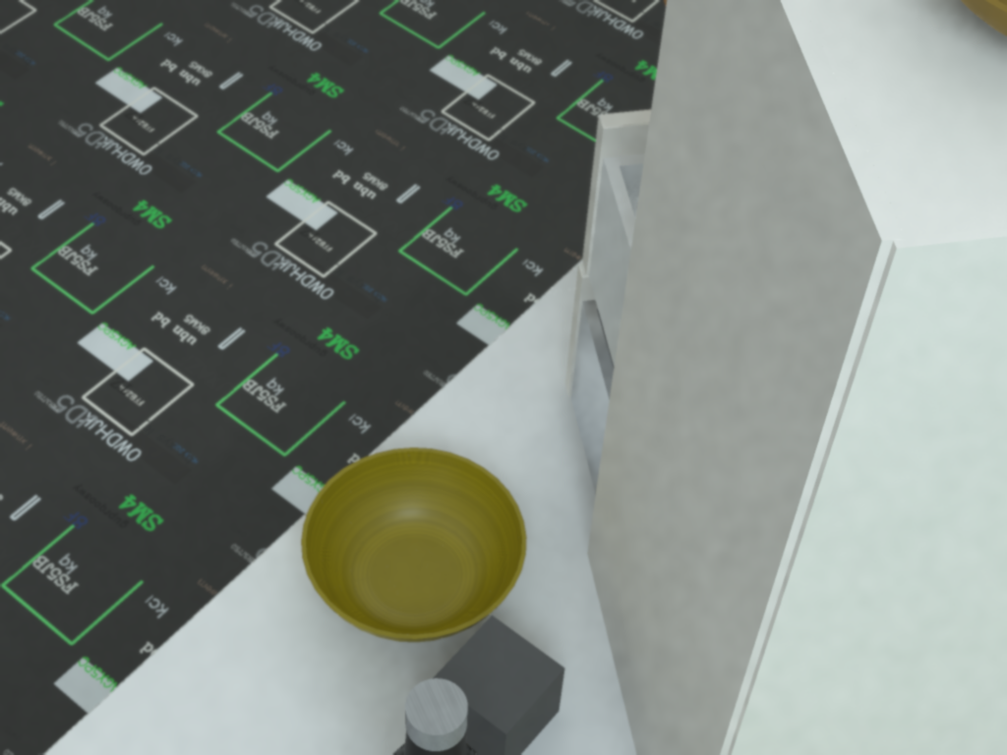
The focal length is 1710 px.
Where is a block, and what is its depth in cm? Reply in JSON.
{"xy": [504, 688], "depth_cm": 101.8}
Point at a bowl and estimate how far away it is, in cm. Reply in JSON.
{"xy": [413, 544], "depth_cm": 114.0}
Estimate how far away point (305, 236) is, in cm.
212.9
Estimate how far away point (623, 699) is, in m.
1.077
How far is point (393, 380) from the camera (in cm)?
199.5
